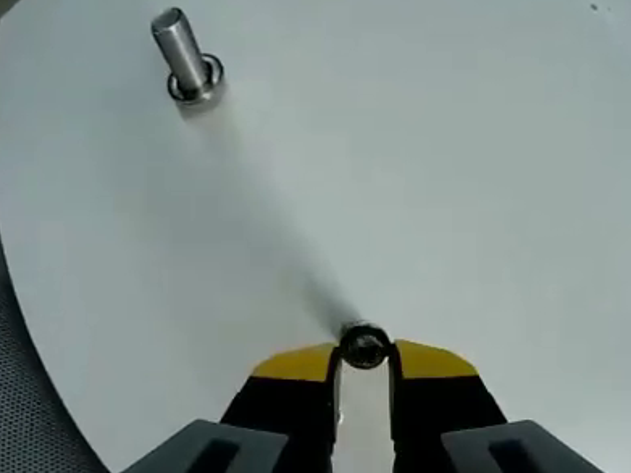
From the viewpoint of this photo, point (352, 16) is 0.199m away.
Point (84, 133) appears at a camera distance of 0.185m.
The depth of point (86, 199) is 0.176m.
Measured from the camera, point (589, 91) sits behind point (184, 347) by 0.028m.
A straight line from point (86, 199) to point (589, 91) would be 0.371m long.
Point (115, 52) appears at a camera distance of 0.199m.
